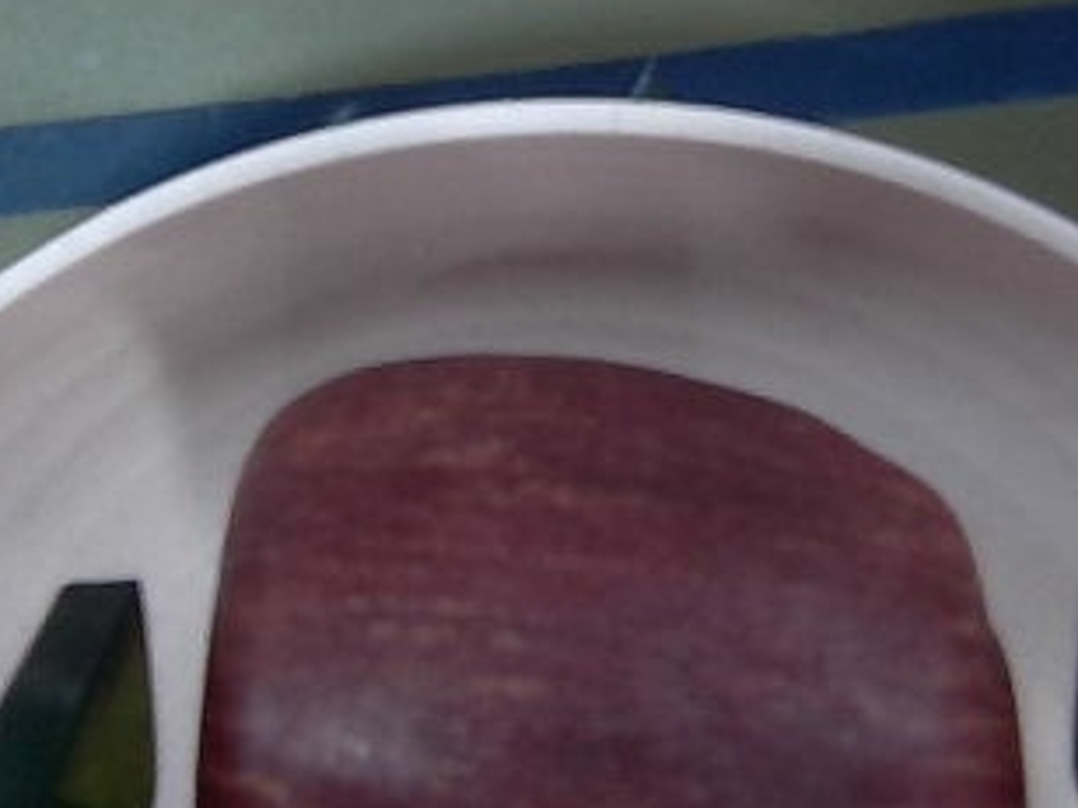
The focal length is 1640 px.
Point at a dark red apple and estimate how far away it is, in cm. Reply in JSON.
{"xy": [610, 718], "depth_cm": 11.4}
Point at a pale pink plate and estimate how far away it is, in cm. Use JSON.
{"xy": [57, 431], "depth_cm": 17.0}
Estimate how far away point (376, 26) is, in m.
0.18
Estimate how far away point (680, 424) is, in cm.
13.5
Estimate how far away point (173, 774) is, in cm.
19.0
